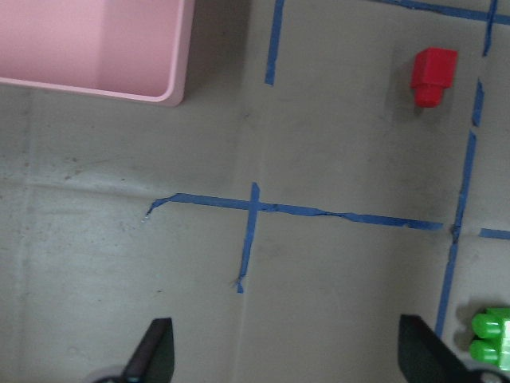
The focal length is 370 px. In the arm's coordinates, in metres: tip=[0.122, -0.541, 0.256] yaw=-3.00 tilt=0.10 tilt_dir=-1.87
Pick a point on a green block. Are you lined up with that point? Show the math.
Green block: pixel (489, 347)
Going straight down, the gripper lands at: (258, 237)
Offset right in the picture ≈ 0.258 m
Offset up in the picture ≈ -0.132 m
Picture right, in the arm's axes = (cos(yaw), sin(yaw)) = (cos(-3.00), sin(-3.00)) = (-0.990, -0.141)
Picture up, in the arm's axes = (-sin(yaw), cos(yaw)) = (0.141, -0.990)
Move = offset right · picture right + offset up · picture up = 0.258 · (-0.990, -0.141) + (-0.132) · (0.141, -0.990) = (-0.274, 0.094) m
New position = tip + move = (0.122, -0.541) + (-0.274, 0.094) = (-0.152, -0.447) m
Length of the move = √((-0.274)² + 0.094²) = 0.290 m
Lined up (within 0.02 m)? 0.290 ≥ 0.02, so no
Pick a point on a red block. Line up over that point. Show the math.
Red block: pixel (434, 63)
Going straight down, the gripper lands at: (258, 237)
Offset right in the picture ≈ 0.183 m
Offset up in the picture ≈ 0.180 m
Picture right, in the arm's axes = (cos(yaw), sin(yaw)) = (cos(-3.00), sin(-3.00)) = (-0.990, -0.141)
Picture up, in the arm's axes = (-sin(yaw), cos(yaw)) = (0.141, -0.990)
Move = offset right · picture right + offset up · picture up = 0.183 · (-0.990, -0.141) + 0.180 · (0.141, -0.990) = (-0.156, -0.204) m
New position = tip + move = (0.122, -0.541) + (-0.156, -0.204) = (-0.034, -0.745) m
Length of the move = √((-0.156)² + (-0.204)²) = 0.257 m
Lined up to begin with (within 0.02 m)? 0.257 ≥ 0.02, so no
